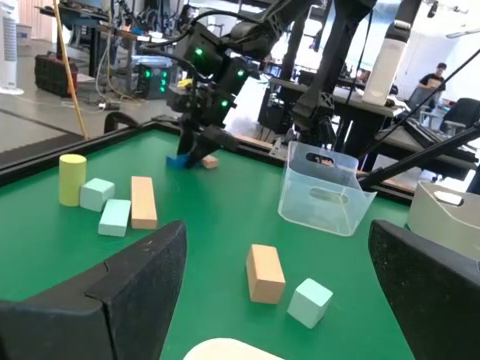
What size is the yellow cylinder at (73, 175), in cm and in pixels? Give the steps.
True size ≈ 6.5 cm
Endpoints: (73, 154), (73, 206)
Apparent size = 206 − 154 = 52 px
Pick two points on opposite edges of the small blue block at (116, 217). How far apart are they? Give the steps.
True size ≈ 2.9 cm
Endpoints: (102, 215), (127, 220)
Apparent size = √((127 − 102)² + (220 − 215)²) = 25 px
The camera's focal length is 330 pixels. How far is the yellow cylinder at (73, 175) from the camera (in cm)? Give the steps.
Distance = focal length × true size ÷ apparent size = 330 × 6.5 ÷ 52 = 41.2 cm
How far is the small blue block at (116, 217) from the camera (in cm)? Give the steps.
Distance = focal length × true size ÷ apparent size = 330 × 2.9 ÷ 25 = 38.3 cm
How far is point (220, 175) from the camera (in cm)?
60.6
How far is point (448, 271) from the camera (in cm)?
6.9
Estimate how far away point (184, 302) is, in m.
0.305
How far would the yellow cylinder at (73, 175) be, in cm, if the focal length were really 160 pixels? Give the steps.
Distance = focal length × true size ÷ apparent size = 160 × 6.5 ÷ 52 = 20.0 cm
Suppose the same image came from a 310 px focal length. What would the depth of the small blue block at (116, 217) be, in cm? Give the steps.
Distance = focal length × true size ÷ apparent size = 310 × 2.9 ÷ 25 = 36.0 cm
